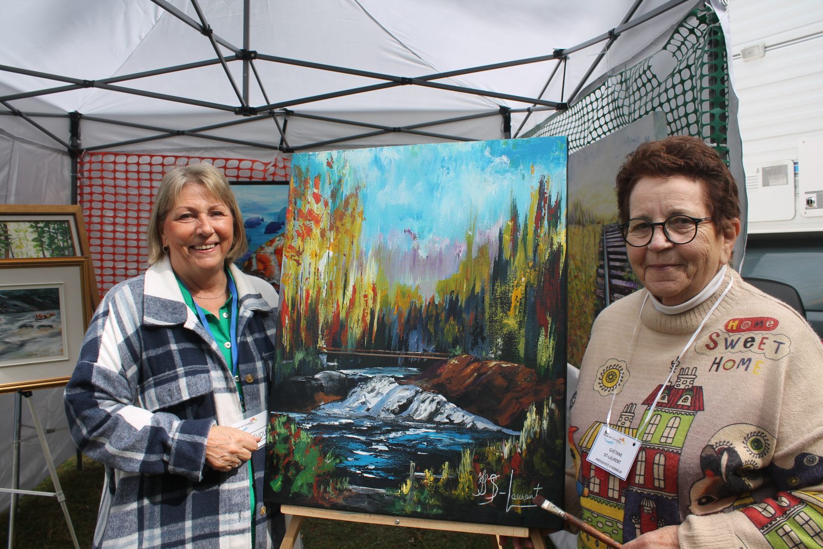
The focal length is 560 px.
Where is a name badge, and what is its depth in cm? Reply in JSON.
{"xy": [614, 451], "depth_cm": 87.3}
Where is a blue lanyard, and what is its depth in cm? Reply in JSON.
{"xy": [230, 323], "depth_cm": 114.3}
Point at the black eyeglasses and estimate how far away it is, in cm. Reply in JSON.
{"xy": [669, 226], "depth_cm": 83.7}
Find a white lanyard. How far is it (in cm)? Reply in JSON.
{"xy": [624, 443], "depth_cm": 86.3}
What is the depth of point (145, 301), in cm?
105.2
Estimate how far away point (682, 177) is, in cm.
83.5
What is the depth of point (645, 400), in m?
0.875
